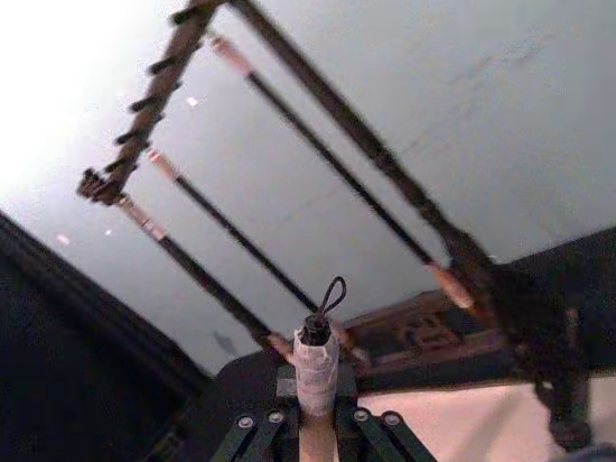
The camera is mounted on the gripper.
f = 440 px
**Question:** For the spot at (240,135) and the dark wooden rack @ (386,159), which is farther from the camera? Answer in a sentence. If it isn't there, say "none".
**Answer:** The spot at (240,135) is more distant.

